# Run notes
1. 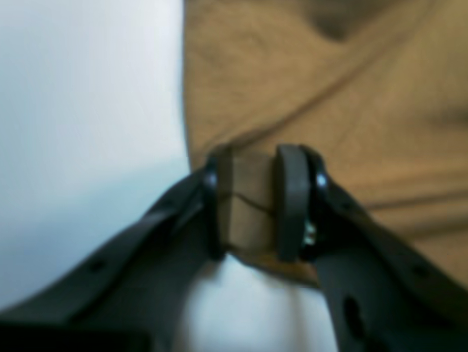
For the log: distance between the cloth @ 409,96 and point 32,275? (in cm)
19.1cm.
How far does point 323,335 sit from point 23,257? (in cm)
13.0cm.
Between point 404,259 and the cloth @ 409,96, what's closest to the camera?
Point 404,259.
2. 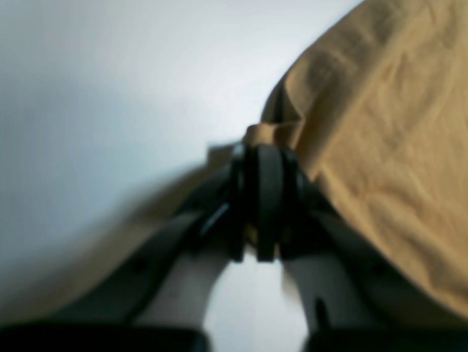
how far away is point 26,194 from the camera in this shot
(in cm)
10.0cm.
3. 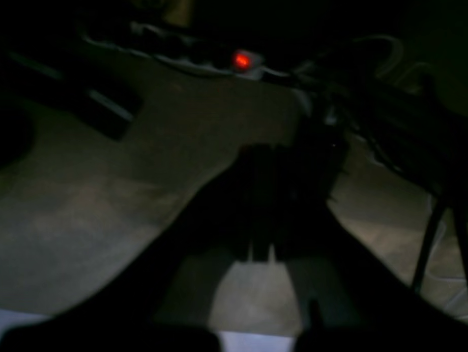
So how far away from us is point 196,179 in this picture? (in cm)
68.2cm.
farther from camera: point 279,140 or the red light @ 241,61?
Point 279,140.
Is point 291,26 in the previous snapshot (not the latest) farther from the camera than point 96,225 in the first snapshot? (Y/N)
Y.
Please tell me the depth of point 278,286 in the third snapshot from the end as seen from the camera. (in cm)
11.7cm.
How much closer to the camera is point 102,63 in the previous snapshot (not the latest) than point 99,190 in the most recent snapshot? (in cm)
58.3cm.
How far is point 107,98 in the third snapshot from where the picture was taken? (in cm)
55.4cm.
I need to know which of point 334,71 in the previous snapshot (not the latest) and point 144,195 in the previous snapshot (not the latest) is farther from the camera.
Point 334,71 in the previous snapshot (not the latest).
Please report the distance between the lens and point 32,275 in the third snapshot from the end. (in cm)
11.9cm.
